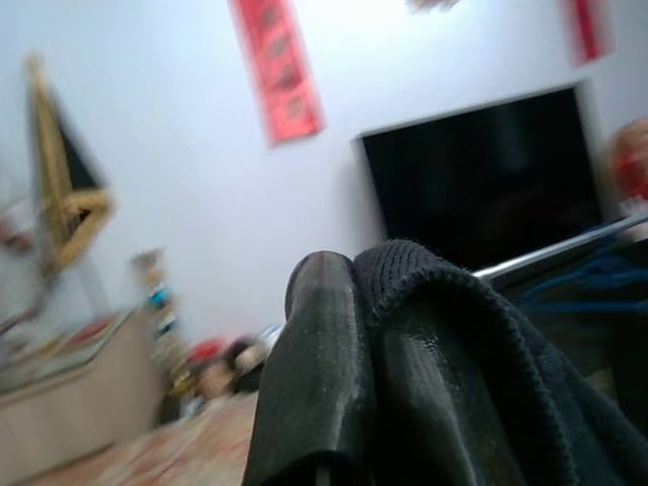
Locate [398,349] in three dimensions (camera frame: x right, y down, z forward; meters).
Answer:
(0.010, 0.016, 0.058)

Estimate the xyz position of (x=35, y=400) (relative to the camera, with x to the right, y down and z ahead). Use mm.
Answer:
(-546, 299, 758)

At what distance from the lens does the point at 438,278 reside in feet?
0.209

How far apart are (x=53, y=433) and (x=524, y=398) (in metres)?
0.953

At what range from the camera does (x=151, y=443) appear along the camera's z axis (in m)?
0.846

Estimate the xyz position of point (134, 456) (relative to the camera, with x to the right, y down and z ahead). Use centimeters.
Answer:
(-36.9, 41.0, 77.2)

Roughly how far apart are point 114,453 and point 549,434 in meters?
0.944

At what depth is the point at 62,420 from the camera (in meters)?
0.766

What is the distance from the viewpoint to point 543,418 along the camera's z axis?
0.061 meters

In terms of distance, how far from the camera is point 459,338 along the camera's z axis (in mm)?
64

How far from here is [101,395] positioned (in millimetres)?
817

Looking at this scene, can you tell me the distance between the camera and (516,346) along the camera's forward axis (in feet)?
0.202

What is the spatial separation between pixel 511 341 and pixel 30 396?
978 mm

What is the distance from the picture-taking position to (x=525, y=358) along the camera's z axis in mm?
61

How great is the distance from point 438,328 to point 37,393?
961 mm

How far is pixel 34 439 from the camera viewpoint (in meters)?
0.758

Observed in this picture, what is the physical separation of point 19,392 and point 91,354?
0.450ft
